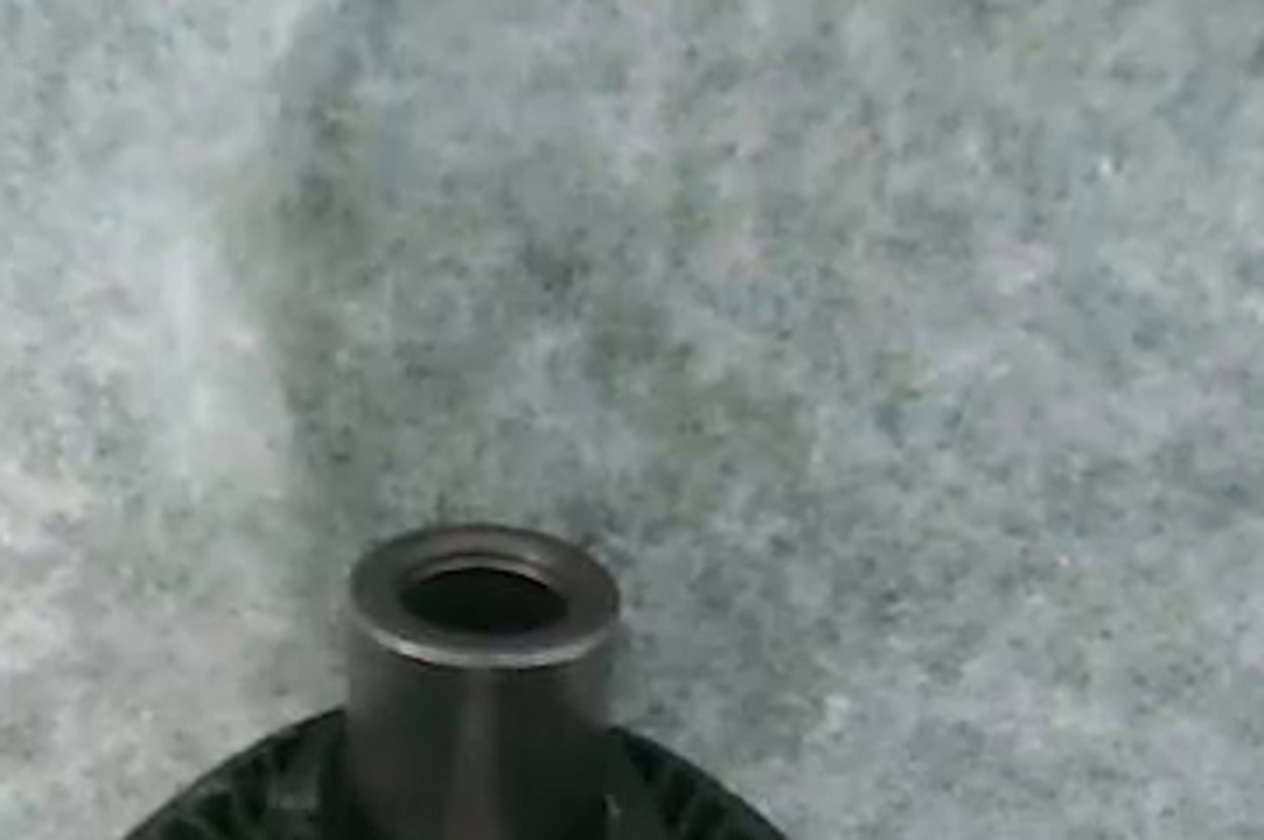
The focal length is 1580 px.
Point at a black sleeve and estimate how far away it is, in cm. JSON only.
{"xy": [470, 729], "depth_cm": 10.6}
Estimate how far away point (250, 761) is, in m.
0.12
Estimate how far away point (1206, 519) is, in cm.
12.6
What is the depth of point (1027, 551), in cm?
12.7
